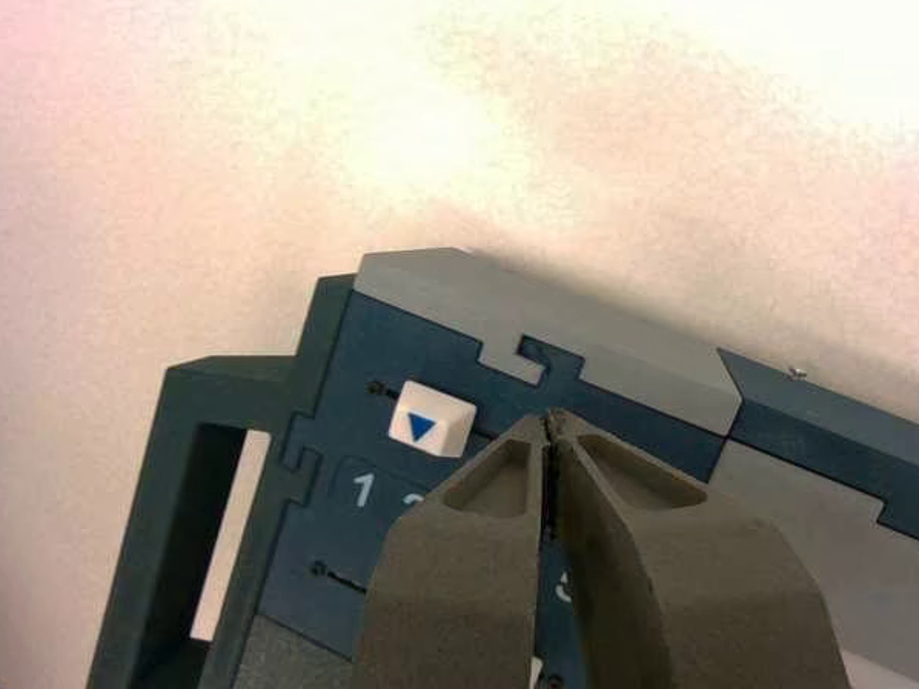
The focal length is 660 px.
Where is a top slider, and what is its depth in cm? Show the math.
Pixel: (434, 420)
Opposite edges: (395, 407), (468, 435)
Apparent size = √((468 - 395)² + (435 - 407)²) = 78 px
Actual size ≈ 1.9 cm
Distance from the camera = focal length · actual size / apparent size = 660 · 1.9 / 78 = 16.1 cm
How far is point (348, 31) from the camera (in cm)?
25.4
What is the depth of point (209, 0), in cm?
26.5
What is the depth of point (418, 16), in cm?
24.7
